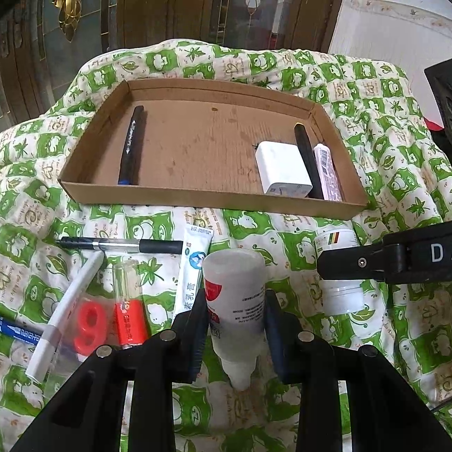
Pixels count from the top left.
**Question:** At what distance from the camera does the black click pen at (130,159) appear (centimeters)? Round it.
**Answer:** Around 18 centimeters.

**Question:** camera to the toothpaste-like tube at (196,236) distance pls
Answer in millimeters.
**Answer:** Around 175 millimeters.

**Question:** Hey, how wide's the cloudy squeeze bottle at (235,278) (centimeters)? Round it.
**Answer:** Around 3 centimeters.

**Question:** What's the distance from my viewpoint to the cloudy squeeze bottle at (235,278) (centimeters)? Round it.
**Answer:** Around 9 centimeters.

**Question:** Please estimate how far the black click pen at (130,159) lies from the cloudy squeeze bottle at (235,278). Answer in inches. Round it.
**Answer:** Around 7 inches.

